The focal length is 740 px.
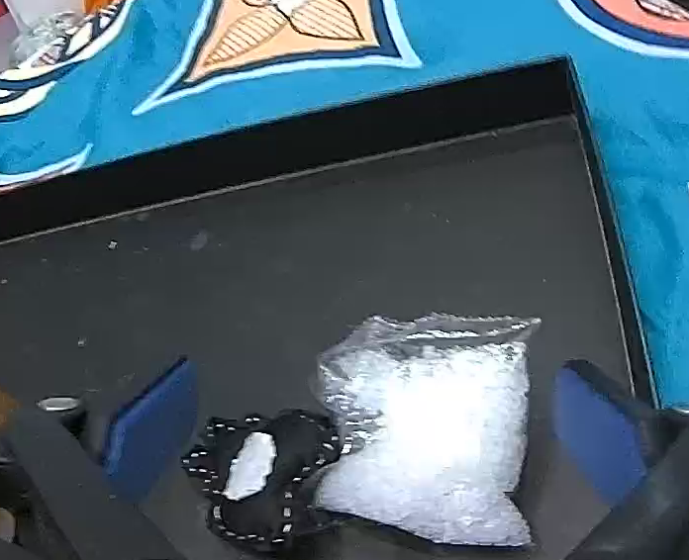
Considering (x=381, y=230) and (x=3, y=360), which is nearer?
(x=381, y=230)

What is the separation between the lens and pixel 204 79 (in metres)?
0.447

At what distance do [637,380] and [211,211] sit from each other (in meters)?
0.219

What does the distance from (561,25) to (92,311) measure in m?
0.280

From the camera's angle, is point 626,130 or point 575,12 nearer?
point 626,130

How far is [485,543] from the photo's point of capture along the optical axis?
0.208m

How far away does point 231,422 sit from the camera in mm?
274

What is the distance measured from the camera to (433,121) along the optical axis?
325 millimetres

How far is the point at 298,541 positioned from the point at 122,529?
18.5 centimetres

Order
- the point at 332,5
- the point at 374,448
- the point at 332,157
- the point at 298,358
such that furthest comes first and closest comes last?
the point at 332,5 > the point at 332,157 > the point at 298,358 > the point at 374,448

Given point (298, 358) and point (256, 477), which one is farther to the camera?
point (298, 358)

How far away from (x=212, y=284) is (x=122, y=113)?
7.33 inches

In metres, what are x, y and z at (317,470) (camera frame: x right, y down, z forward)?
(-0.009, 0.061, 0.230)

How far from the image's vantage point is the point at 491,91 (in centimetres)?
31.1

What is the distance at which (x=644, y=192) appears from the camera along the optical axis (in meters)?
0.276

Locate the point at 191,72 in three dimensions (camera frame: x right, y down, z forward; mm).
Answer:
(-100, -132, 457)

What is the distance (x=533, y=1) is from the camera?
37.6 cm

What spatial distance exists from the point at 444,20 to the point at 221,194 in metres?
0.161

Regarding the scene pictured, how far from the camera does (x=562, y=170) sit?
0.974 feet

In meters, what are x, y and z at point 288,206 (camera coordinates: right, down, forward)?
(-0.026, -0.034, 0.342)

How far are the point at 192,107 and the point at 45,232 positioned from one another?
0.382ft

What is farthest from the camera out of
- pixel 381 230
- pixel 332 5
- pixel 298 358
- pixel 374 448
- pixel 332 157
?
pixel 332 5

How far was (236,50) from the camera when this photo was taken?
0.454 meters
